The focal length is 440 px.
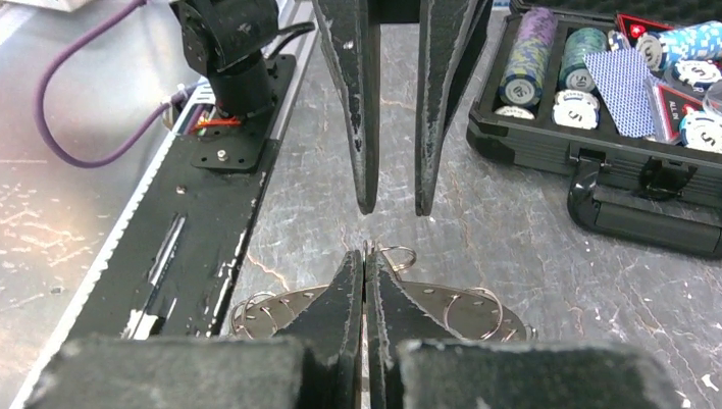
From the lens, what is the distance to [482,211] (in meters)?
0.39

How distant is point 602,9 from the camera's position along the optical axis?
0.49 m

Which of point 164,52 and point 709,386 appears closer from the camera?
point 709,386

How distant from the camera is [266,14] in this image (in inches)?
16.09

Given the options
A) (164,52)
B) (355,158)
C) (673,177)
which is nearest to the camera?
(355,158)

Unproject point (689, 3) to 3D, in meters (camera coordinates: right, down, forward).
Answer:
(0.350, -0.214, 0.460)

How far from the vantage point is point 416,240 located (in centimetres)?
38.1

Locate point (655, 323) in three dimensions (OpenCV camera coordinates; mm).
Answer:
(217, 88, 317)

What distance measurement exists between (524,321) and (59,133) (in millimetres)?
533

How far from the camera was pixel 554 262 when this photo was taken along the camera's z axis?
355 mm

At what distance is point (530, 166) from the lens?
1.318 feet

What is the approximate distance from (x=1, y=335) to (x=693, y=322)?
53.2 cm

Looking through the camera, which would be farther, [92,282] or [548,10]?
[548,10]

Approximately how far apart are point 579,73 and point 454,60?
342mm

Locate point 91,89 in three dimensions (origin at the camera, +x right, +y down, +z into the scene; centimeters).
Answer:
(-34.1, -14.6, 56.3)

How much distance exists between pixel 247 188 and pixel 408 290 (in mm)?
190

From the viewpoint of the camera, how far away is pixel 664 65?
0.41m

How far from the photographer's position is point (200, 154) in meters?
0.46

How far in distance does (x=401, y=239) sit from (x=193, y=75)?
362mm

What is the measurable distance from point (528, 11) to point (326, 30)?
0.44 m

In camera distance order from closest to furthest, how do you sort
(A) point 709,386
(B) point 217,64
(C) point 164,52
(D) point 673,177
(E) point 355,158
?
(E) point 355,158
(A) point 709,386
(D) point 673,177
(B) point 217,64
(C) point 164,52

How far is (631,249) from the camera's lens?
35.7cm

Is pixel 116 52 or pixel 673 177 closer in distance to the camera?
pixel 673 177
